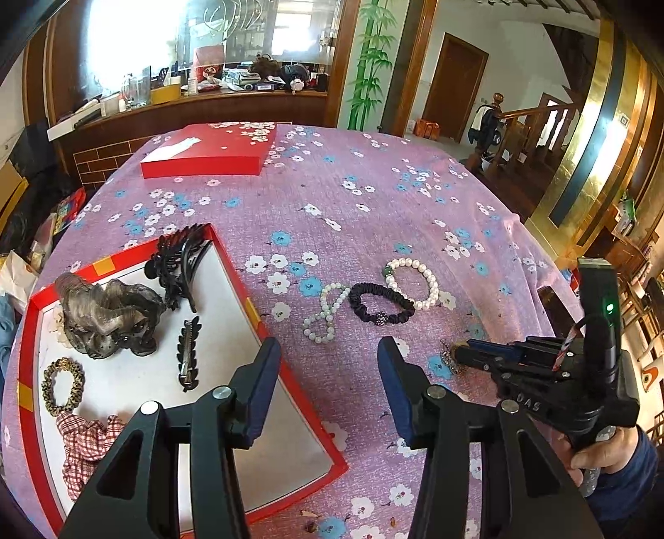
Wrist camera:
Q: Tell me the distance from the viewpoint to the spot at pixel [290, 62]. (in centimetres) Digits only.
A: 64.1
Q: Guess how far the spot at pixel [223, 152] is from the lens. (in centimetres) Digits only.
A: 37.3
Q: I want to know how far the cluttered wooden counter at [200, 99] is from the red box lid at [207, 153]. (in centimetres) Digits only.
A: 44.1
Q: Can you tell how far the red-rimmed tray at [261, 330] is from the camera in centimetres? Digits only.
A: 18.5
